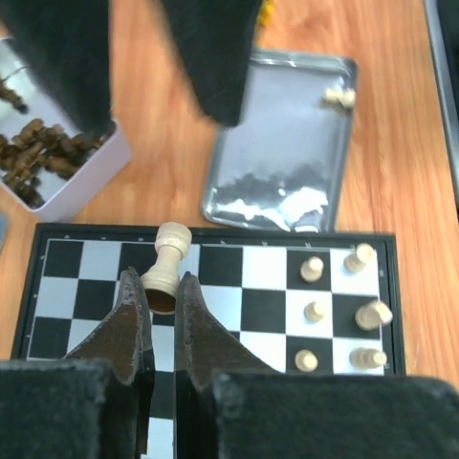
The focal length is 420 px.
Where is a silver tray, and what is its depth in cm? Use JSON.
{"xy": [273, 184], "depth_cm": 38.6}
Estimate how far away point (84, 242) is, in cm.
37.9
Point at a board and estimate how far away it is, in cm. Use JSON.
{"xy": [245, 262], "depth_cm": 34.8}
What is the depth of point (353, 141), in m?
0.390
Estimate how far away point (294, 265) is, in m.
0.341
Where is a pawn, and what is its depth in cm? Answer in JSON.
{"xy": [366, 358], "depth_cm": 30.6}
